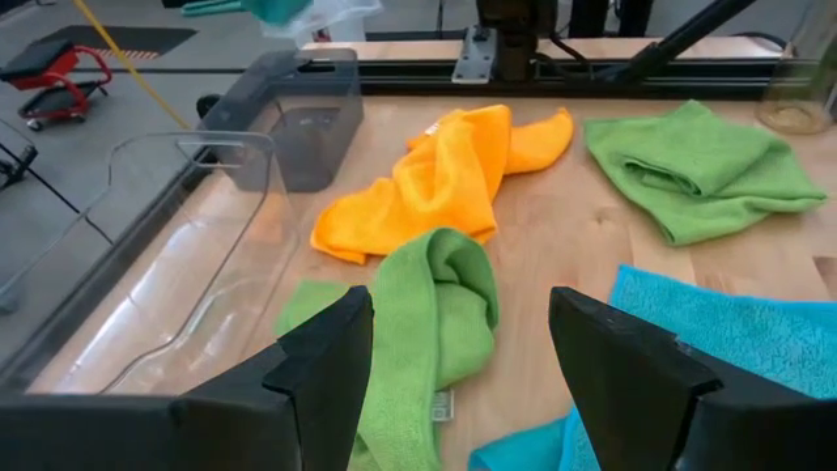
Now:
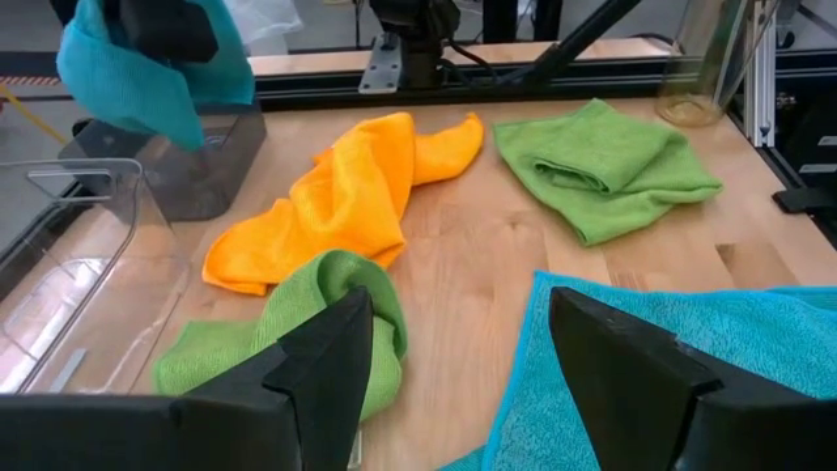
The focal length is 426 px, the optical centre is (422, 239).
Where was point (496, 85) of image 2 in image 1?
[589, 81]
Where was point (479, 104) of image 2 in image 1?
[568, 98]
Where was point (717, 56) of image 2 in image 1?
[834, 61]
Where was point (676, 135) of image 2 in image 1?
[778, 142]
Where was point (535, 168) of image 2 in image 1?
[625, 166]
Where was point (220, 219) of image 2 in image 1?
[324, 192]
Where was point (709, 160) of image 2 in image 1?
[813, 170]
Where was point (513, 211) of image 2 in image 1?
[600, 206]
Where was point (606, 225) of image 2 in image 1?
[695, 227]
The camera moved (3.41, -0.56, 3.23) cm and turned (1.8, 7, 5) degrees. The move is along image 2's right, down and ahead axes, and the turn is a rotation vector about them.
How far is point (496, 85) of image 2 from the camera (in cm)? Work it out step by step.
Match in image 1: (589, 81)
Lens distortion: small
With the camera's turn undone = (589, 81) rotated by (-1.8, -7, -5) degrees = (517, 90)
Disparity in x = 517 − 496 = 21 px
Pixels from centre = 517 − 422 = 95 px
Depth = (focal length × move right − pixels from centre × move ahead) / disparity = (426 × 3.41 − 95 × 3.23) / 21 = (1452.66 − 306.85) / 21 = 1145.81 / 21 = 54.6 cm
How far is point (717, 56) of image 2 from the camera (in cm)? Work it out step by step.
Match in image 1: (834, 61)
Lens distortion: small
With the camera's turn undone = (834, 61) rotated by (-1.8, -7, -5) degrees = (725, 64)
Disparity in x = 725 − 717 = 8 px, too small to triangulate
Depth ≈ 43.6 cm
